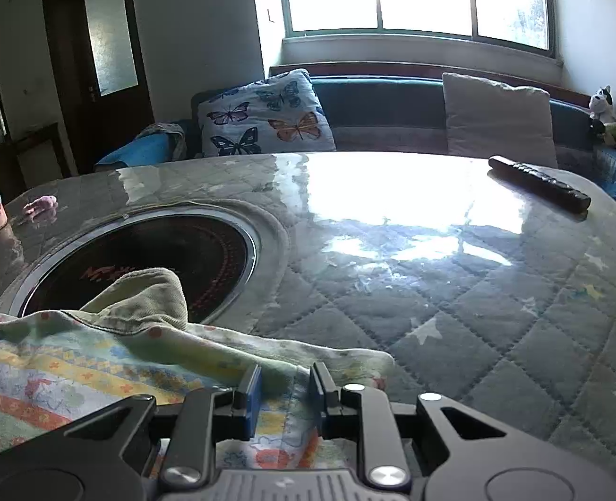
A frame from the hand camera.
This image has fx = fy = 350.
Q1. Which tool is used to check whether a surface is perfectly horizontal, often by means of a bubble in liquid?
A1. A spirit level

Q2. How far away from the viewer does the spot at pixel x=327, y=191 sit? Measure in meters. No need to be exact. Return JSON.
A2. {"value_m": 0.41}

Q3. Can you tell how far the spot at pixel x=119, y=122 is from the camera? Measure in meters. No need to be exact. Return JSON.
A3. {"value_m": 2.34}

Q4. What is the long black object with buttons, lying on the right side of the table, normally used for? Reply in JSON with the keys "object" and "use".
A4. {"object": "remote control", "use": "operating a device such as a television from a distance"}

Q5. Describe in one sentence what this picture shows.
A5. A black gripper is in front of a colorful patterned cloth on a glossy covered table, with a sofa, cushions and a bright window behind.

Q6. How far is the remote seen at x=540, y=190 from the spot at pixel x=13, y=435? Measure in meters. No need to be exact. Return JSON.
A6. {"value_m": 0.57}

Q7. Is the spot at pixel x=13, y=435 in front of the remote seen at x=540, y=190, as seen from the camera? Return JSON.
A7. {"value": true}

